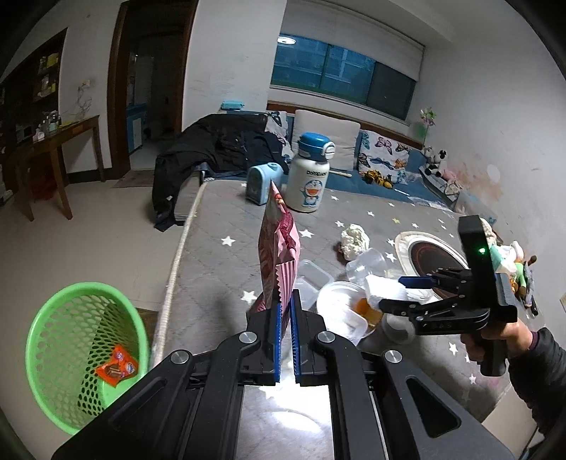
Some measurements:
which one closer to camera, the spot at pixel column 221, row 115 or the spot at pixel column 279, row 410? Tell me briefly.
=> Should be the spot at pixel column 279, row 410.
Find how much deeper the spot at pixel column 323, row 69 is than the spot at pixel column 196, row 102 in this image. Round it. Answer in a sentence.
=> The spot at pixel column 323, row 69 is farther by 0.47 m.
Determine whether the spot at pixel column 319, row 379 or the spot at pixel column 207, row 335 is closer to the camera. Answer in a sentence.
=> The spot at pixel column 319, row 379 sits closer.
